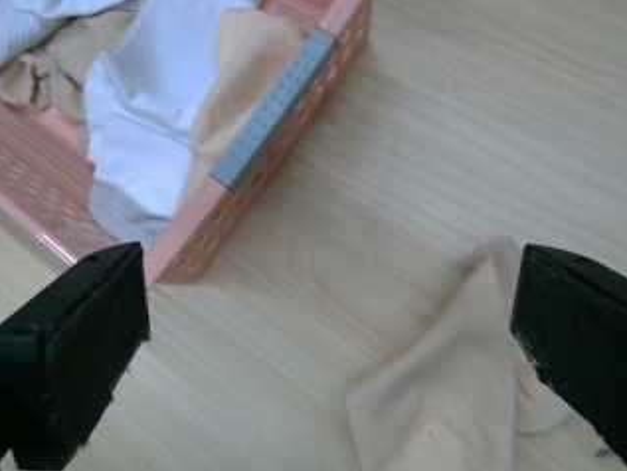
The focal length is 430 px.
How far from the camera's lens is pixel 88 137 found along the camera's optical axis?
10.58 inches

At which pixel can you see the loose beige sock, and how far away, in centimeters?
(446,392), 22.8 centimeters

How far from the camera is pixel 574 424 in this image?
22.1cm

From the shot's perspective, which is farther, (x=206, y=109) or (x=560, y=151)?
(x=560, y=151)

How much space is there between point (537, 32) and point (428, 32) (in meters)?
0.062

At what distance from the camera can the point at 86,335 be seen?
0.218ft

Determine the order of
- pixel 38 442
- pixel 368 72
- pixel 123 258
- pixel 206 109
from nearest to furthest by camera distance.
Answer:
pixel 38 442
pixel 123 258
pixel 206 109
pixel 368 72

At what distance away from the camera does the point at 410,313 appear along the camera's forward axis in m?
0.239

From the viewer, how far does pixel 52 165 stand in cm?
27.9

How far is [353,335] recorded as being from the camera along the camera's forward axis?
240mm

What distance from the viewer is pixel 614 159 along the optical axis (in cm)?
24.2

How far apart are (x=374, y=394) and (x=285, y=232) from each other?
102mm

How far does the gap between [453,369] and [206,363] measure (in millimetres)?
136

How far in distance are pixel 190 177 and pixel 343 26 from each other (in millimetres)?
108

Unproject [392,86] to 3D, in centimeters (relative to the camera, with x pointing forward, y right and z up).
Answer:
(26.4, 4.8, 9.1)

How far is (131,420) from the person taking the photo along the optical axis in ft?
0.800

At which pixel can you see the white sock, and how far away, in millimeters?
[139, 117], 257 millimeters

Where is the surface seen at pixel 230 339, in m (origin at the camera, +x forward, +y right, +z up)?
(0.246, -0.048, -0.060)

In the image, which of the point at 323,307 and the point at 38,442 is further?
the point at 323,307
